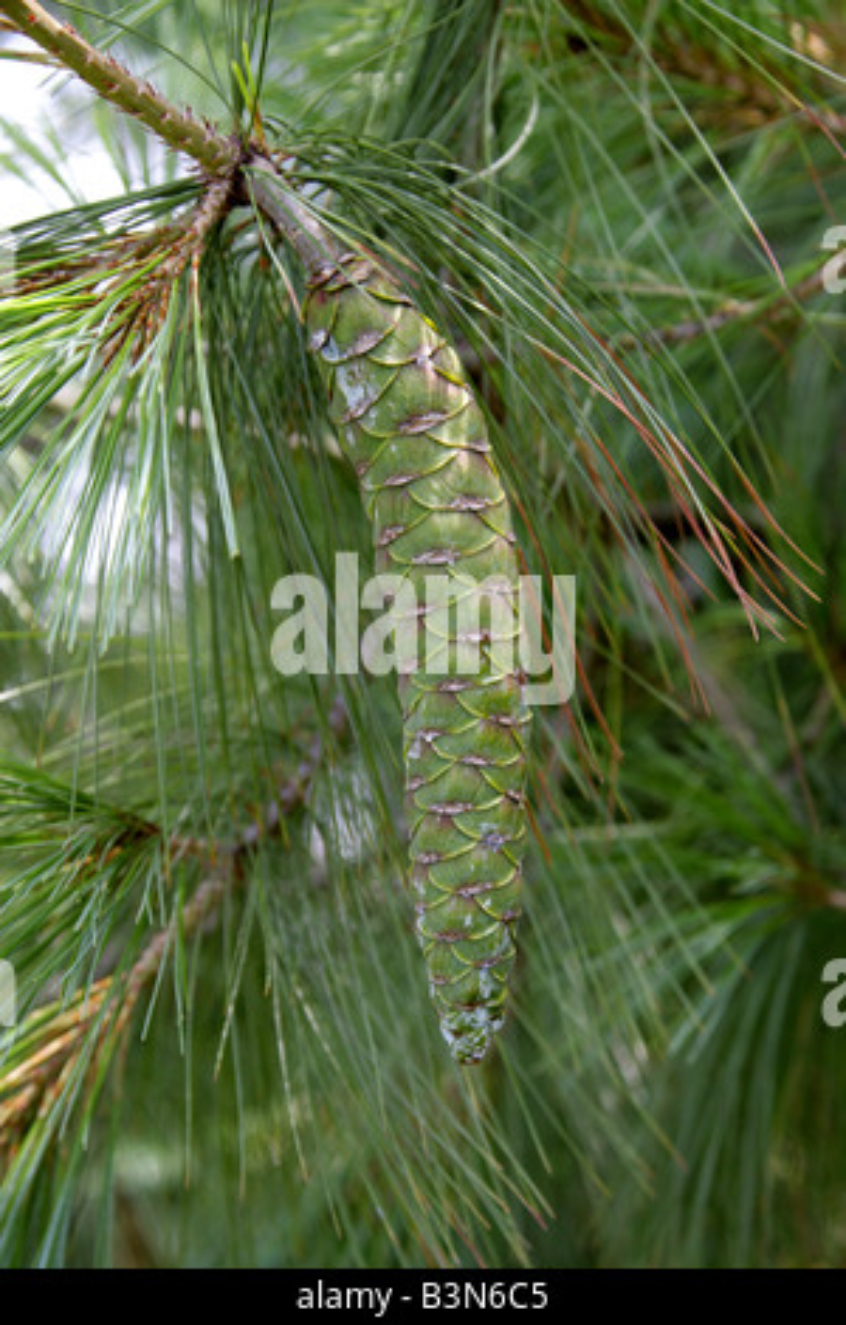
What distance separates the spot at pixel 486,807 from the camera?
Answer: 38.3 cm.
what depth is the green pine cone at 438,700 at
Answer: 38.1 cm.
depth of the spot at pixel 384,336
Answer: 38.2 cm.
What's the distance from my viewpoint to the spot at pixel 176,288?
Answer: 39.3 cm.
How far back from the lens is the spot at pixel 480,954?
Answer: 38.6 cm.
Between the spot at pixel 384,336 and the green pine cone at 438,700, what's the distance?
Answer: 7.0 cm.
